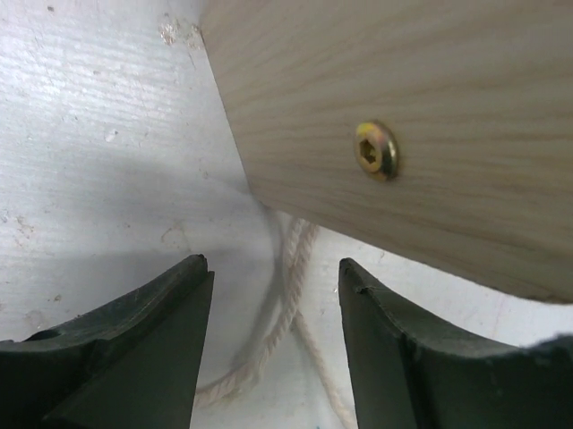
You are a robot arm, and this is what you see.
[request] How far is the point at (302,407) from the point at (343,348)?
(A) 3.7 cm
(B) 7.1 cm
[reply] A
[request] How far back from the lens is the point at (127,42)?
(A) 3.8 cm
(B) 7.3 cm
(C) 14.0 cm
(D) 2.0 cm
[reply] C
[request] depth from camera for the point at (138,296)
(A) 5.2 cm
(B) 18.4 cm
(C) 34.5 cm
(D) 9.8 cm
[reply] D
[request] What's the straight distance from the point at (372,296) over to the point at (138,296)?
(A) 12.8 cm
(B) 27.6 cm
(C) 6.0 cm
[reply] C
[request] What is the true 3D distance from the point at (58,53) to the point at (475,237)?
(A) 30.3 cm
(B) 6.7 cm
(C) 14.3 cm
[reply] C
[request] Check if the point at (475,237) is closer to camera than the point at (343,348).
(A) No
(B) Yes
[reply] B
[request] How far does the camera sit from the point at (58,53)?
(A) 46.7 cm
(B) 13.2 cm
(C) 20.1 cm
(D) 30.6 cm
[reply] B
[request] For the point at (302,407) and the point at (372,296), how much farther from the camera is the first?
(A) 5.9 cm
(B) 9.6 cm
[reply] B
